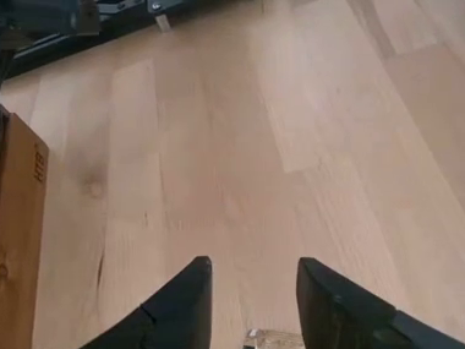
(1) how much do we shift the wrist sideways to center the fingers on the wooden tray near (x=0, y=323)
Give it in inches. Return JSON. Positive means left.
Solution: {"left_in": 5.8}
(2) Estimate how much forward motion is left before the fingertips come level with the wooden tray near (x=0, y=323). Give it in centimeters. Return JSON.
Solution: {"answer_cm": 11.5}
